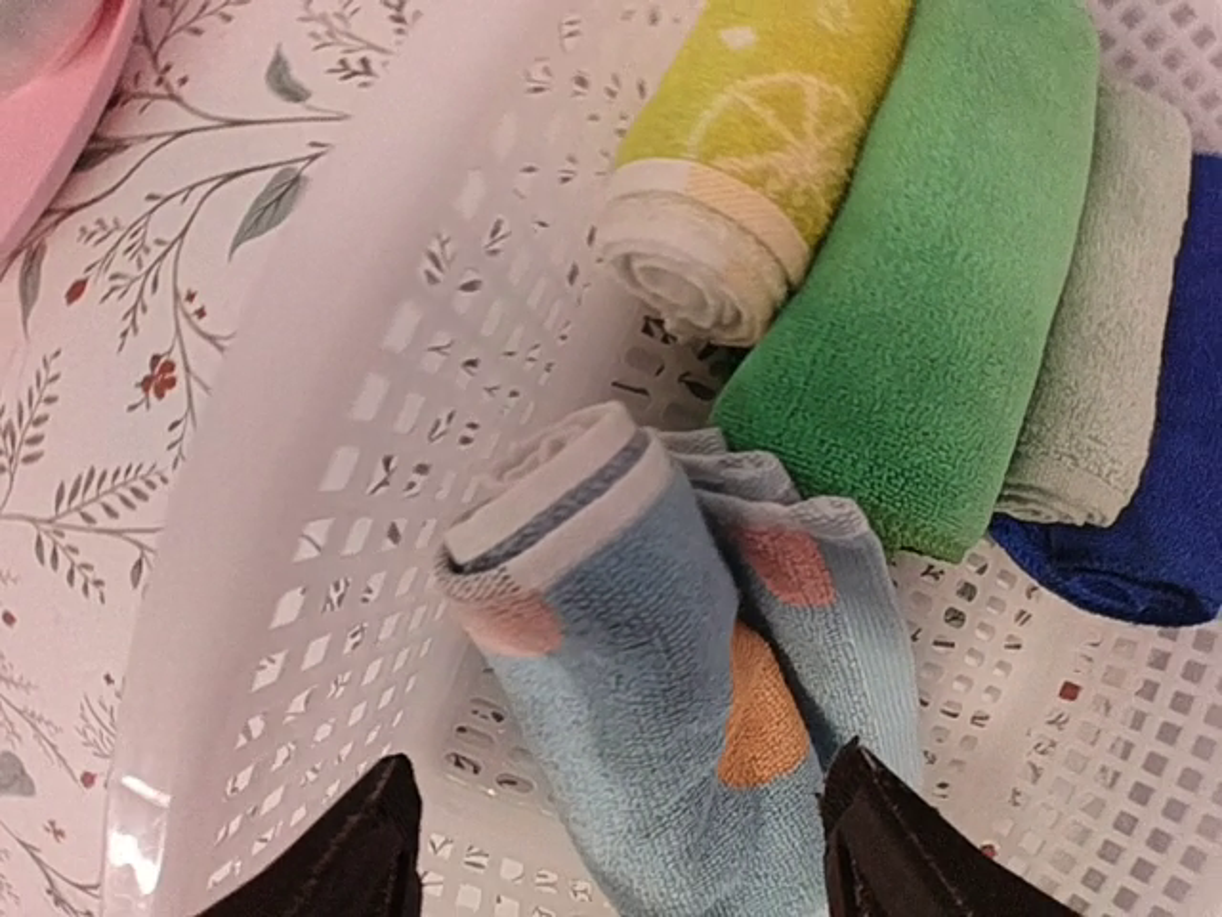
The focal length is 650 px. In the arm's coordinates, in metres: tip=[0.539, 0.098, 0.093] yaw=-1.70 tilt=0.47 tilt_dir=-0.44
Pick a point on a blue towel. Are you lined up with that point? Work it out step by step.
Blue towel: pixel (1142, 572)
Where the gripper would land: (606, 735)
Error right in the image ≈ 0.149 m
Error up in the image ≈ 0.016 m
Image right, in the arm's axes = (cos(yaw), sin(yaw)) = (cos(-1.70), sin(-1.70)) = (-0.129, -0.992)
Image up, in the arm's axes = (-sin(yaw), cos(yaw)) = (0.992, -0.129)
Move = error right × image right + error up × image up = 0.149 × (-0.129, -0.992) + 0.016 × (0.992, -0.129) = (-0.003, -0.150) m
Goal = tip + move = (0.539, 0.098) + (-0.003, -0.150) = (0.536, -0.052) m
Length of the move = √((-0.003)² + (-0.150)²) = 0.150 m
Lined up (within 0.02 m)? 0.150 ≥ 0.02, so no
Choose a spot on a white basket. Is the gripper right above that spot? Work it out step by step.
White basket: pixel (298, 654)
Where the gripper would land: (606, 735)
Error right in the image ≈ -0.081 m
Error up in the image ≈ -0.003 m
Image right, in the arm's axes = (cos(yaw), sin(yaw)) = (cos(-1.70), sin(-1.70)) = (-0.129, -0.992)
Image up, in the arm's axes = (-sin(yaw), cos(yaw)) = (0.992, -0.129)
Move = error right × image right + error up × image up = -0.081 × (-0.129, -0.992) + (-0.003) × (0.992, -0.129) = (0.007, 0.081) m
Goal = tip + move = (0.539, 0.098) + (0.007, 0.081) = (0.546, 0.179) m
Length of the move = √(0.007² + 0.081²) = 0.081 m
Lined up (within 0.02 m)? 0.081 ≥ 0.02, so no
